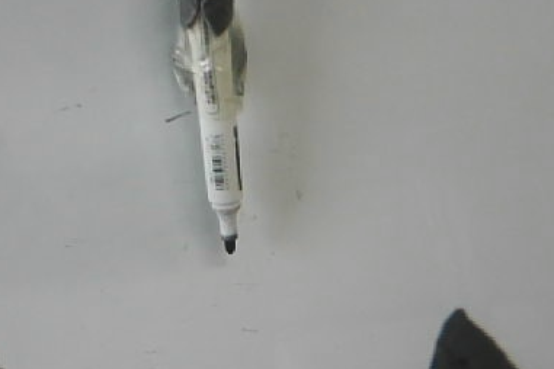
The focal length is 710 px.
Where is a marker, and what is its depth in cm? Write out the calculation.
Pixel: (208, 57)
Endpoints: (179, 82), (243, 82)
Apparent size = 243 - 179 = 64 px
Real size ≈ 2.5 cm
Depth = focal length · real size / apparent size = 710 · 2.5 / 64 = 27.7 cm
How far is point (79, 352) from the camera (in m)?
0.336
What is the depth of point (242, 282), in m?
0.330
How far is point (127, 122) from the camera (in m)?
0.300
